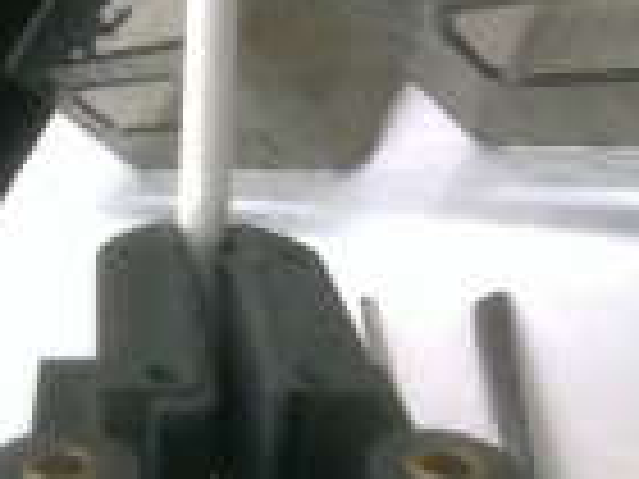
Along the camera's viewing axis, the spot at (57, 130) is 54.0 cm out.
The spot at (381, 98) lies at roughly 34.4 cm from the camera.
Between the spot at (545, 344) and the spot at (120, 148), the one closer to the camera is the spot at (545, 344).
